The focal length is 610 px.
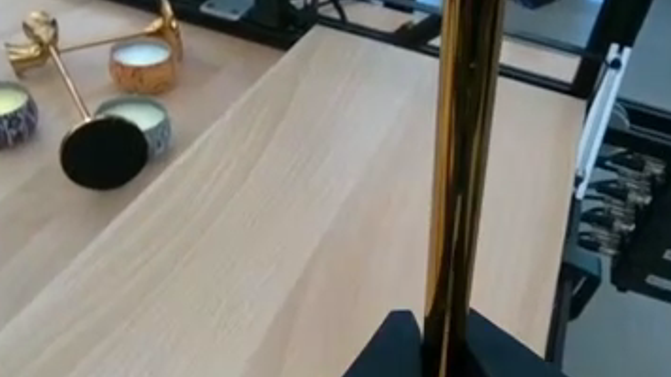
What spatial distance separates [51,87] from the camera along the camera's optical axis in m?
0.614

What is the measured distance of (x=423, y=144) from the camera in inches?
13.73

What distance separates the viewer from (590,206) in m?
0.699

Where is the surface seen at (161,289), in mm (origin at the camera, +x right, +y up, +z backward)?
(-71, -42, -252)

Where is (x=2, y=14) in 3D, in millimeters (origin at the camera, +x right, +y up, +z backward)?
(-376, 197, -721)

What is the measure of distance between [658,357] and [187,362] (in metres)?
1.578

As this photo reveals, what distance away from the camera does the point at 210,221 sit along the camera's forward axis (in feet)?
0.935

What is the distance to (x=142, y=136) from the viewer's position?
0.500 meters

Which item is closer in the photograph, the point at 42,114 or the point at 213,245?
the point at 213,245

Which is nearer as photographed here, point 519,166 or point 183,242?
point 183,242

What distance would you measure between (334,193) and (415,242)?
50 mm

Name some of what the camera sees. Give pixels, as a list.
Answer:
- upright candle stick holder (468, 106)

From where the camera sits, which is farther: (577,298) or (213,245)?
(577,298)

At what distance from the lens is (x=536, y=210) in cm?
31.3

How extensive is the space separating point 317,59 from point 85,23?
0.430 metres

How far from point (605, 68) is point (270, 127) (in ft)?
1.265

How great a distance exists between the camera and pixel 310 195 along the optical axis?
30.6cm

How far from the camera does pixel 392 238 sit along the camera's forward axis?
28.8 centimetres
